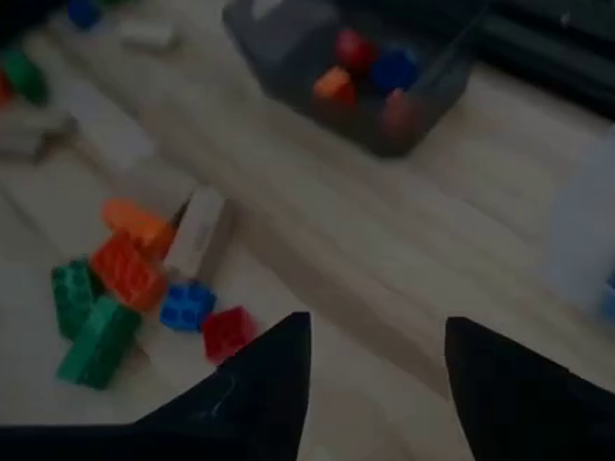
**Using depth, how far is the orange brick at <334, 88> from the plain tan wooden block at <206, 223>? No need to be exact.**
about 6 inches

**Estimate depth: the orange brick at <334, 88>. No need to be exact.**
about 15 inches

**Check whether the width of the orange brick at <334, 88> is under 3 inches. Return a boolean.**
true

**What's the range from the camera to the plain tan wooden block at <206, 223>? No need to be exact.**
about 14 inches

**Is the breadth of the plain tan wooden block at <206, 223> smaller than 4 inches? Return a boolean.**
true

